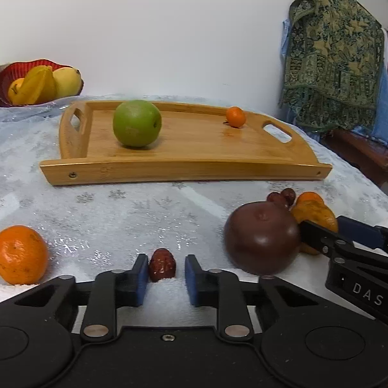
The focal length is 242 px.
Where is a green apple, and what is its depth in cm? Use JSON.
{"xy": [136, 123], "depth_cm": 25.7}
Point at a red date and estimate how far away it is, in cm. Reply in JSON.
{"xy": [162, 264], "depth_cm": 15.4}
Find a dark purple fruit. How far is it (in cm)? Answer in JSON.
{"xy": [262, 238], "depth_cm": 15.9}
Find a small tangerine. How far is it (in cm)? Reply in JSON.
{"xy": [235, 116], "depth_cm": 40.1}
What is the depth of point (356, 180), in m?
0.370
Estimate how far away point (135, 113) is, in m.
0.255
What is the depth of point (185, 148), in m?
0.307
